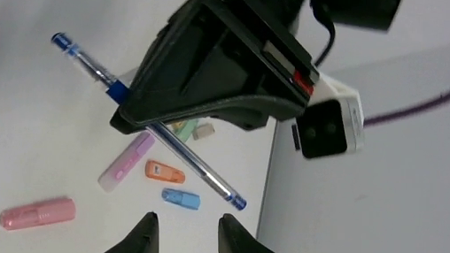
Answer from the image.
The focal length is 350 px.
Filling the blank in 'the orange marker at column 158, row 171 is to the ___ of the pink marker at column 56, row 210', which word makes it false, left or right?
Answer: left
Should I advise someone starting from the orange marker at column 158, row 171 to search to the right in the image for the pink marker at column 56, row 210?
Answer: no
